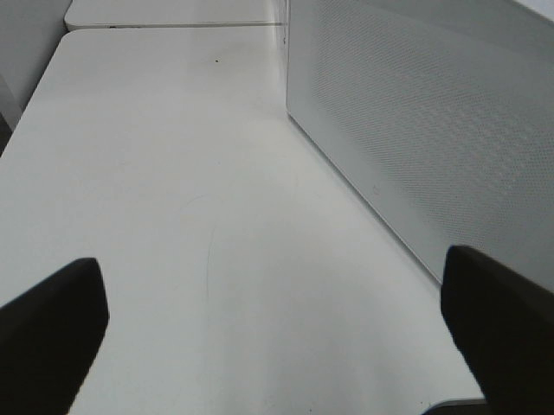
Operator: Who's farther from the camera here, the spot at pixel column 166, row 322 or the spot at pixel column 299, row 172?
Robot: Farther: the spot at pixel column 299, row 172
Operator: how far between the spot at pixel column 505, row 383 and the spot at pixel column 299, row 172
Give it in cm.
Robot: Straight line: 40.9 centimeters.
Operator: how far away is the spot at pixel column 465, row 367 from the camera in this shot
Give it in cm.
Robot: Depth: 35.6 centimeters.
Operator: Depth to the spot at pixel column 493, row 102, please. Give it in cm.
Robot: Roughly 27.3 centimeters.
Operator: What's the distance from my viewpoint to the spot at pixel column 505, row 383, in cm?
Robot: Approximately 9.5 centimeters.
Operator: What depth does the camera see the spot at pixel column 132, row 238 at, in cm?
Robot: That's 43.8 centimeters.
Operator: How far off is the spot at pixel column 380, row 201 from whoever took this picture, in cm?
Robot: I'd estimate 43.8 centimeters.
